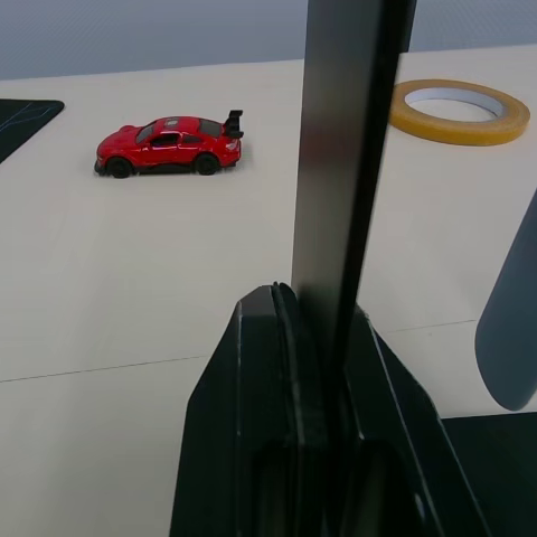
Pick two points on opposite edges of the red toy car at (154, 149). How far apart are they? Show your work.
True span ≈ 9.9 cm
Endpoints: (97, 156), (239, 140)
Span in the image = √((239 - 97)² + (156 - 140)²) = 143 px
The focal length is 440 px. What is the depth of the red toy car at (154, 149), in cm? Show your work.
Distance = focal length · true span / span in the image = 440 · 9.9 / 143 = 30.5 cm
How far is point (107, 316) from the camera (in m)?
0.20
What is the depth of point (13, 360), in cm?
18.5
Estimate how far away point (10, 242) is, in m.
0.25
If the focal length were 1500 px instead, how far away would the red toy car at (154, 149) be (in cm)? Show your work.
Distance = focal length · true span / span in the image = 1500 · 9.9 / 143 = 103.8 cm
